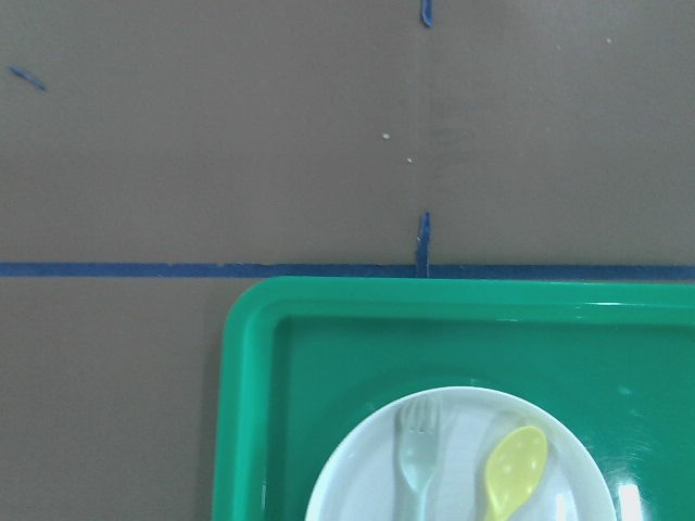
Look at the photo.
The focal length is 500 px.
In this picture, how far from the camera is point (413, 496)? -> 12.1 inches
Give me the depth of point (42, 144). -> 13.5 inches
What is the Euclidean distance between point (126, 408) and point (60, 278)? -> 3.8 inches
